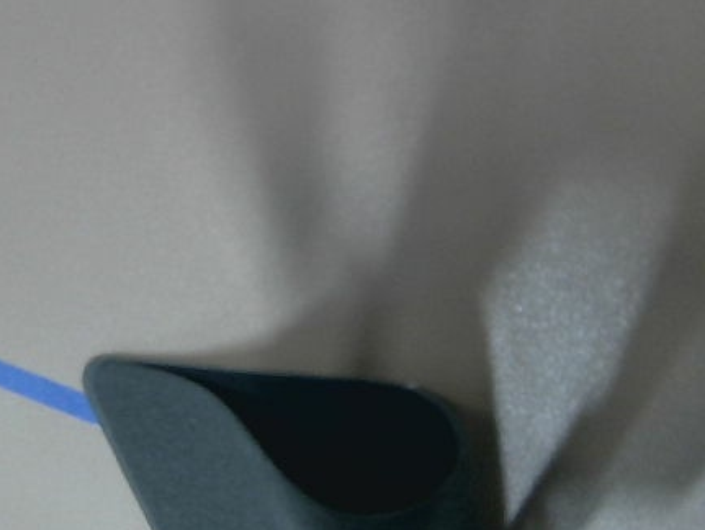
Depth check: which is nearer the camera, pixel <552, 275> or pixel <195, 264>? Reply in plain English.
Pixel <552, 275> is nearer the lens.

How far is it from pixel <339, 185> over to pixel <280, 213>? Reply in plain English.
My estimate is 1.3 centimeters.

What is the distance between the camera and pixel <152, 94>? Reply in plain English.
Close to 12.6 centimeters.

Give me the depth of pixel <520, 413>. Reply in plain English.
It's roughly 13.7 centimeters from the lens.

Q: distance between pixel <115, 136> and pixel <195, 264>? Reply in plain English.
Looks like 2.8 centimeters.

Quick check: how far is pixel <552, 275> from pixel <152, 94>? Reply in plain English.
Just about 7.2 centimeters.

